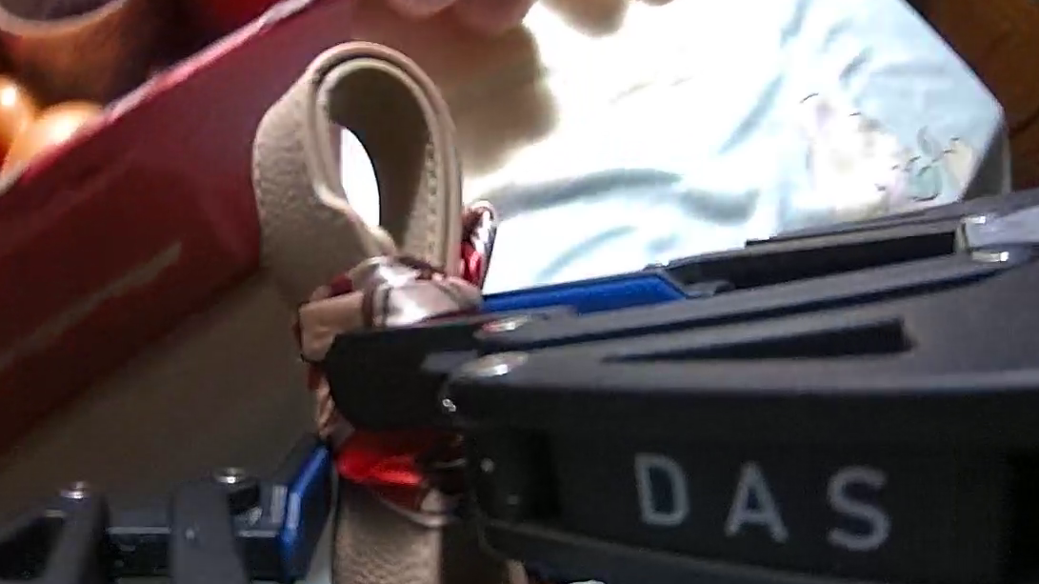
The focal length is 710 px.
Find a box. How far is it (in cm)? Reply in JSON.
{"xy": [160, 224], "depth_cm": 20.1}
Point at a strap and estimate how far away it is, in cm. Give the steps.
Pixel: (371, 90)
Edges: (254, 185), (457, 154)
Size in the image = √((457 - 254)² + (185 - 154)²) = 205 px
Physical size ≈ 4.3 cm
Depth = focal length · physical size / size in the image = 710 · 4.3 / 205 = 14.9 cm
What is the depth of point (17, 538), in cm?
8.1
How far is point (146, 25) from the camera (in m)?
0.27
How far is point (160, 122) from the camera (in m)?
0.17
